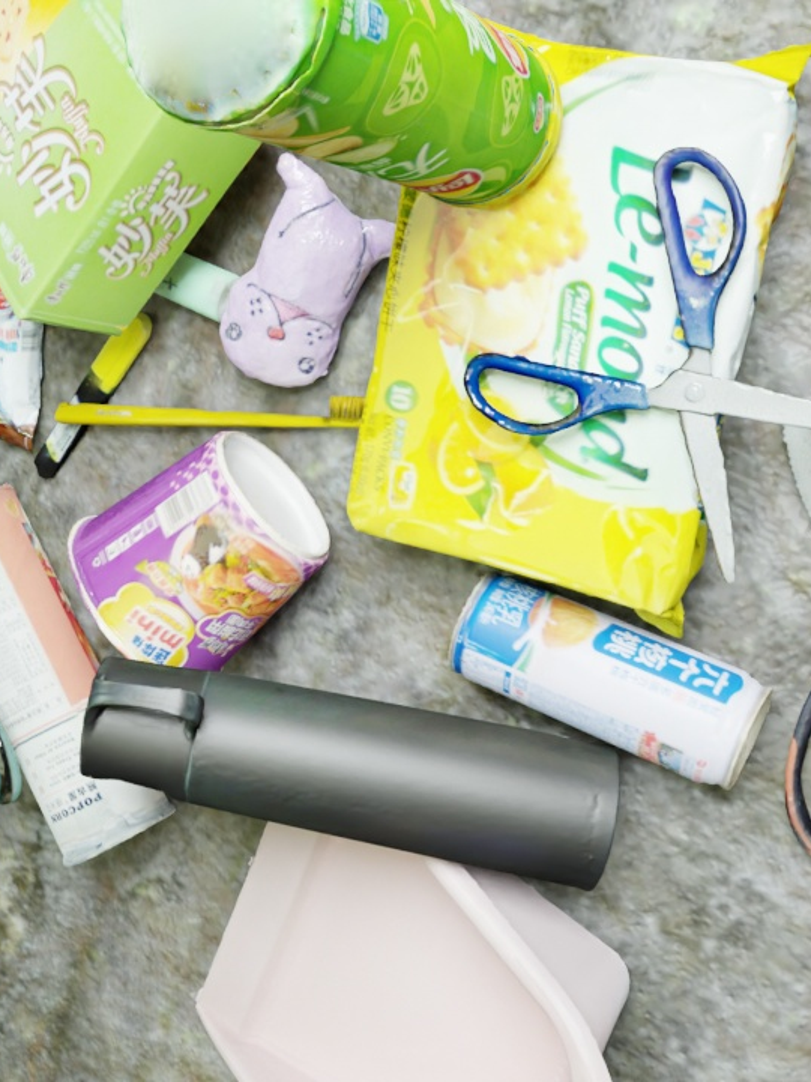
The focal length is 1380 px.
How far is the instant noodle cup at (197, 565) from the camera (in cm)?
70.6
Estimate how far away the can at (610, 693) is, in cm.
62.6
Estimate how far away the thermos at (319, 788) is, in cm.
63.6
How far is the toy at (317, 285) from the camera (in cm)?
68.2
